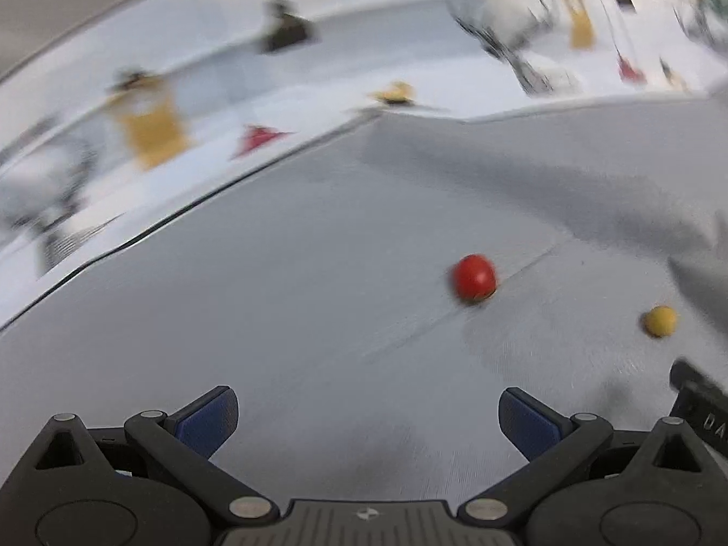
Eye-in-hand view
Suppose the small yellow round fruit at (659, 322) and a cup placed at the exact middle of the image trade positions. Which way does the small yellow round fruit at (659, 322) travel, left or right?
Left.
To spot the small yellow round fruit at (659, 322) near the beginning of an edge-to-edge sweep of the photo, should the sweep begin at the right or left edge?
Right.
